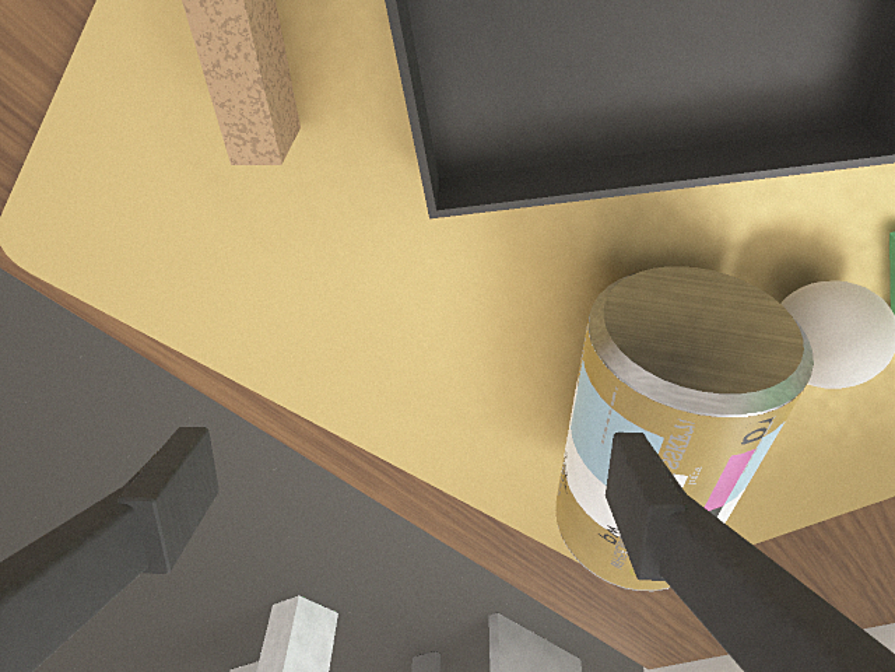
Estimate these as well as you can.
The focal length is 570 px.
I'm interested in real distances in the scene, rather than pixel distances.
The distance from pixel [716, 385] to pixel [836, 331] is 5.7 cm.
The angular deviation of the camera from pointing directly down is 44°.
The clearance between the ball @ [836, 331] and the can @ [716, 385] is 0.4 cm.
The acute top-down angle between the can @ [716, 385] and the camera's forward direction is 4°.
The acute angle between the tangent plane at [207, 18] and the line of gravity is 90°.
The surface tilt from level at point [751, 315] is 90°.
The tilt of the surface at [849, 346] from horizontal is 34°.
